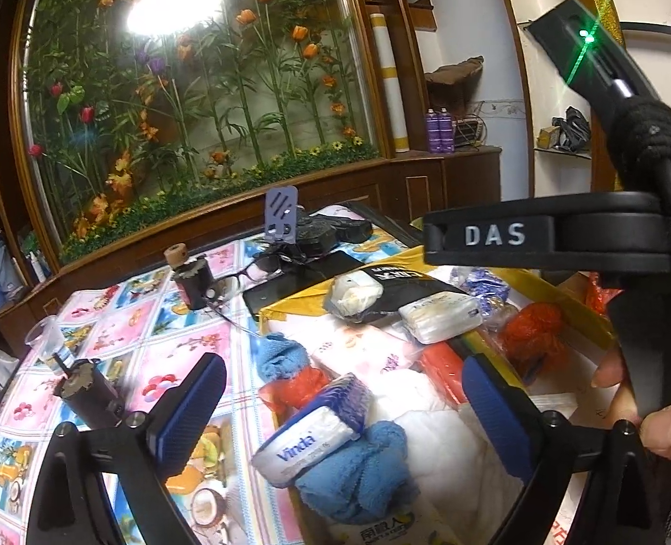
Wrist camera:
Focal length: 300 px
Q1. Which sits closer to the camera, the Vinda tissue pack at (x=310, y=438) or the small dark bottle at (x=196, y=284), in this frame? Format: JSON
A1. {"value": "Vinda tissue pack"}

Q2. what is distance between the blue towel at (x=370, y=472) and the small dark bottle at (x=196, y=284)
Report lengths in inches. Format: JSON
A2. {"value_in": 13.9}

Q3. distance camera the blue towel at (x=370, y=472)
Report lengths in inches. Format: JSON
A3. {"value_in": 4.2}

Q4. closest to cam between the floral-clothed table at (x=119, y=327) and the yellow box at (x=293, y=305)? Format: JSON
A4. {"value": "yellow box"}

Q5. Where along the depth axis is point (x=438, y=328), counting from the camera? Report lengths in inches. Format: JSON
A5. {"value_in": 7.3}

